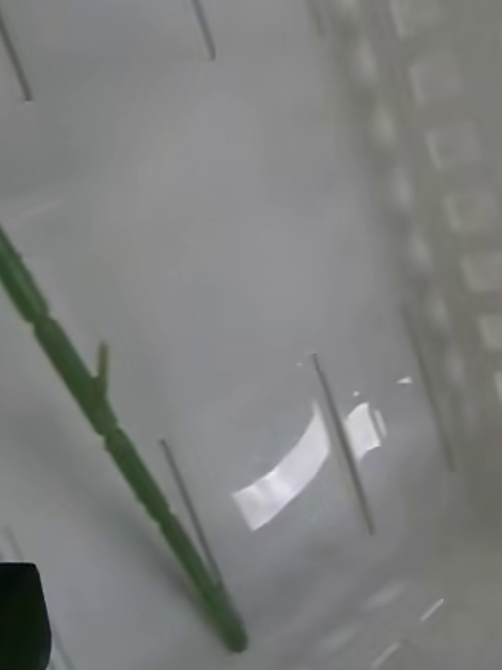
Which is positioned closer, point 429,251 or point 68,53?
point 68,53

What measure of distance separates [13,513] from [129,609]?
0.148 feet

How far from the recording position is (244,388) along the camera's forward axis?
20.1 centimetres

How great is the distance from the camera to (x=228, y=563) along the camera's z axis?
0.663 ft

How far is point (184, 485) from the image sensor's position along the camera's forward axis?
0.193 metres

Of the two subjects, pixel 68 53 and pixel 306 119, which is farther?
pixel 306 119

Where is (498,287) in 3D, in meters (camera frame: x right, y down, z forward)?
(0.092, -0.018, 0.228)

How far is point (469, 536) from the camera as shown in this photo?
0.249 m

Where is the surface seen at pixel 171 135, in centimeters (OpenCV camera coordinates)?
(-2.4, -6.0, 18.3)

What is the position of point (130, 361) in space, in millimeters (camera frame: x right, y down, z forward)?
(-34, 7, 182)

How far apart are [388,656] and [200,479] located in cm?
9.8

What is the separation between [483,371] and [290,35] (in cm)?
14.7

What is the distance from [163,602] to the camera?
0.192m

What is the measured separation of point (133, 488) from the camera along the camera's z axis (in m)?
0.185

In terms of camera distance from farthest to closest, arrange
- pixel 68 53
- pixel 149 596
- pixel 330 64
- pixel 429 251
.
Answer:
pixel 429 251, pixel 330 64, pixel 149 596, pixel 68 53

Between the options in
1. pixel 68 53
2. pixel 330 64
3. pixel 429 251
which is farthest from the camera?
pixel 429 251

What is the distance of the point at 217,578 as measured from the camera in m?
0.201

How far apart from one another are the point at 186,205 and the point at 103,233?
0.088 feet

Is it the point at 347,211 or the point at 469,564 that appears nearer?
the point at 347,211

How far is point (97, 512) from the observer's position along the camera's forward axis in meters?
0.180

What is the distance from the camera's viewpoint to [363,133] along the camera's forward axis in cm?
22.1

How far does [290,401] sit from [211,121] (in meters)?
0.094

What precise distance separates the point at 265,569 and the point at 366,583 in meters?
0.045
